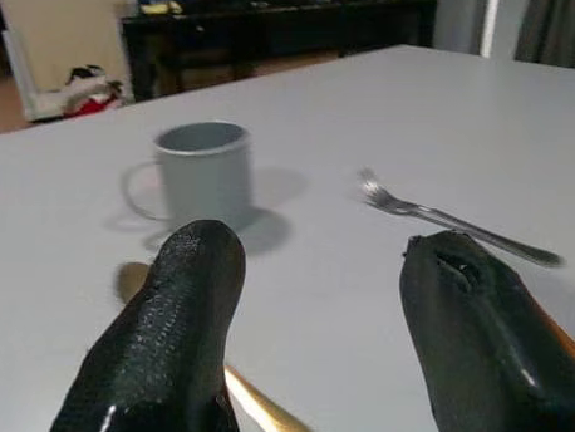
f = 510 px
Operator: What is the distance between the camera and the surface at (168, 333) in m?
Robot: 0.062 m
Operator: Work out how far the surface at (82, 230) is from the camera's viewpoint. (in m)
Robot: 0.450 m
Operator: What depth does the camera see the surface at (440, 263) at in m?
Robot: 0.082 m
